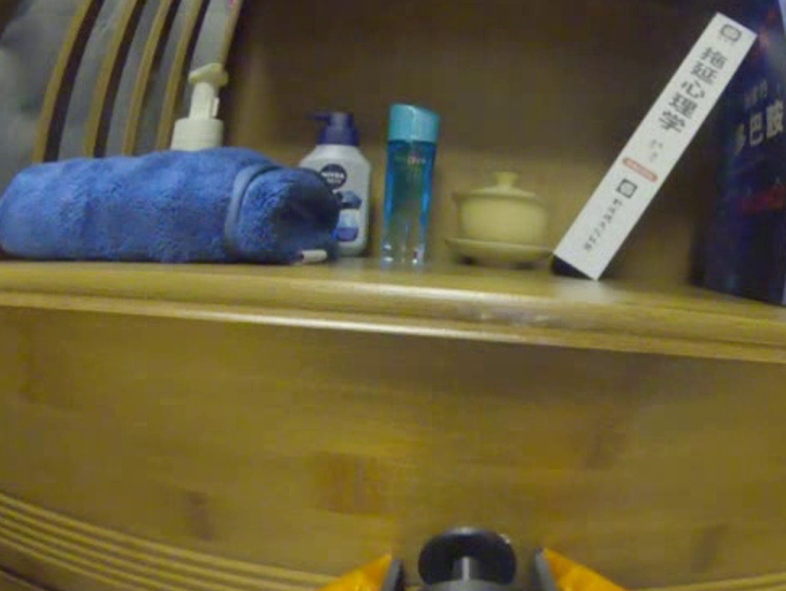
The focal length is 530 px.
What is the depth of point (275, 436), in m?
0.146
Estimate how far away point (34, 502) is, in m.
0.150
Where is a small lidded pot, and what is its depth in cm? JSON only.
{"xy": [502, 217], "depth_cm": 38.3}
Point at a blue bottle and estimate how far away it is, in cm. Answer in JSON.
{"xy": [409, 182], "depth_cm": 40.6}
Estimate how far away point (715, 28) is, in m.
0.278
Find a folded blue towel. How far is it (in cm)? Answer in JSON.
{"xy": [159, 206], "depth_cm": 19.3}
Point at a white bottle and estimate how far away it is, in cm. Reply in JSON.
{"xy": [340, 169], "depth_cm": 40.8}
